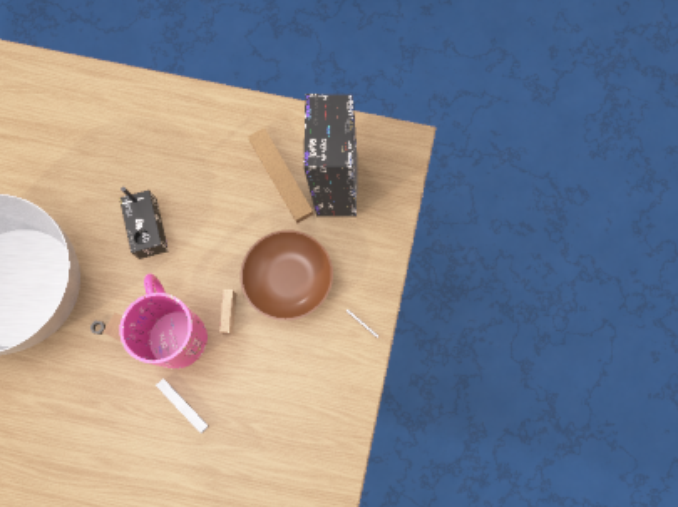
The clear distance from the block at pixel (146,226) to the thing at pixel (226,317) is 9.8 cm.
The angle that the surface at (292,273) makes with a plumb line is 90 degrees.
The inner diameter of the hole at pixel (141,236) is 2.0 cm.
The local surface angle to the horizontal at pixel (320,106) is 0 degrees.
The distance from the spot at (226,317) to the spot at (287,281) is 9.1 cm.
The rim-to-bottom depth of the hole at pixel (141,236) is 1.7 cm.
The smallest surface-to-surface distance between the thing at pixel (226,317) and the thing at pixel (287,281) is 1.1 cm.
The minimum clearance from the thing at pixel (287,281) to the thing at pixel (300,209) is 1.9 cm.
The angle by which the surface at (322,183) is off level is 90 degrees.
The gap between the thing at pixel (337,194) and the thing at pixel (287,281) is 3.2 cm.
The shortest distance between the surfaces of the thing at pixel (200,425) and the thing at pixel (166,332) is 1.4 cm.
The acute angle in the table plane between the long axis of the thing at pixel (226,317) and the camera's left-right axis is 87 degrees.
